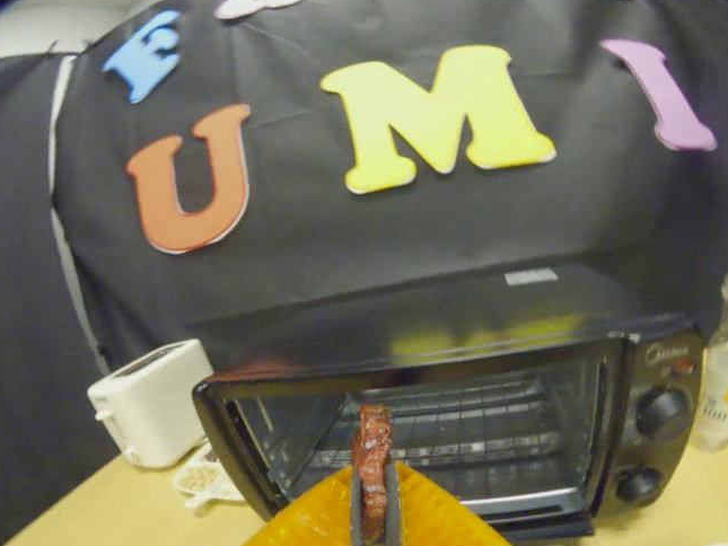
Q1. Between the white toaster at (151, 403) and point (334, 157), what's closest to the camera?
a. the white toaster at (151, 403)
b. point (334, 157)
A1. a.

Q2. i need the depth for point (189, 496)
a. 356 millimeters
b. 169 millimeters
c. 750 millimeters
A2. a.

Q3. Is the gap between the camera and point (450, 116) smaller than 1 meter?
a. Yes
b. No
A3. a.

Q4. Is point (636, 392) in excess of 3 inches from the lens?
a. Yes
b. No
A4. a.

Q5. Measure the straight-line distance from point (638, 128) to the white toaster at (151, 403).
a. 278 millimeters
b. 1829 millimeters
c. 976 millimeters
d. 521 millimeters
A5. c.

